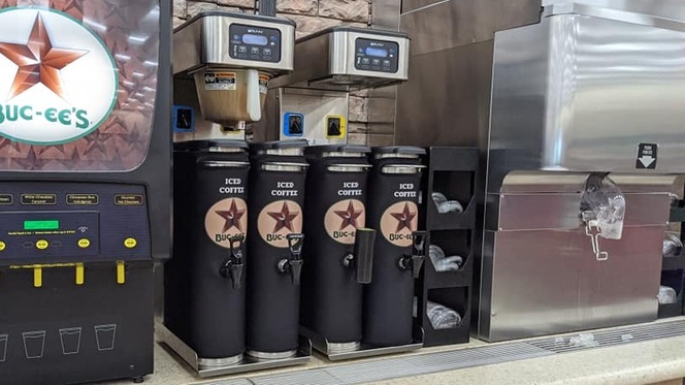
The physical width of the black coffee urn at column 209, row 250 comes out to 0.16 m.
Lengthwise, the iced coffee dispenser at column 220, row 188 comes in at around 0.85 m.
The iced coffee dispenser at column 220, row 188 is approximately 0.28 m in width.
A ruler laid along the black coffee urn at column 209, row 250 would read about 0.52 m.
